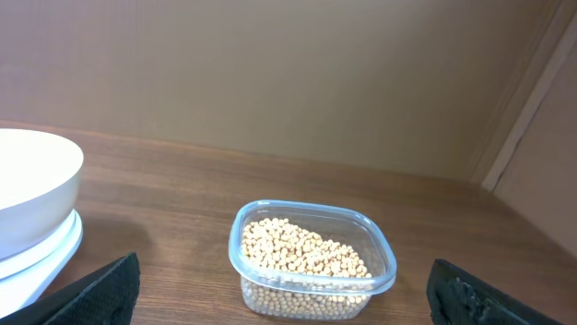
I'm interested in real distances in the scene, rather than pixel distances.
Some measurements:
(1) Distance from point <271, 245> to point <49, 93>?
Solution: 0.551 m.
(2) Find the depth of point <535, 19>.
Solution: 0.555 m.
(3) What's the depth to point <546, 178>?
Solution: 0.564 m.
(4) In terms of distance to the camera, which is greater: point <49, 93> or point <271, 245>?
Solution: Point <49, 93>.
